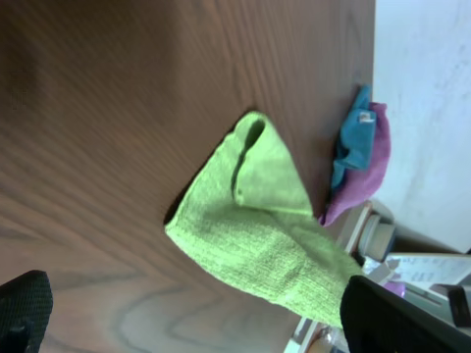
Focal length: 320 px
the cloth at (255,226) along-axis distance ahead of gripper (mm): 201
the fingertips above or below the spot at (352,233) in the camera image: below
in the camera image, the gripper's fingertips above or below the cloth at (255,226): below
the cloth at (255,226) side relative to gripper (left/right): right
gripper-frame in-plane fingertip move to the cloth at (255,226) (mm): 63 right, 116 down
